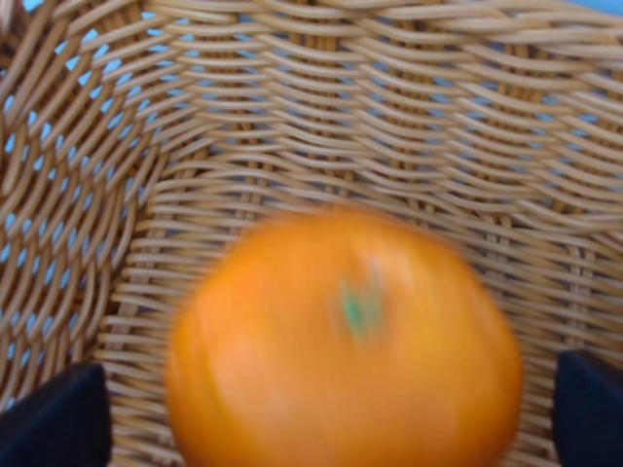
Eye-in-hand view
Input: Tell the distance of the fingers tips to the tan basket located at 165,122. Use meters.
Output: about 0.091 m
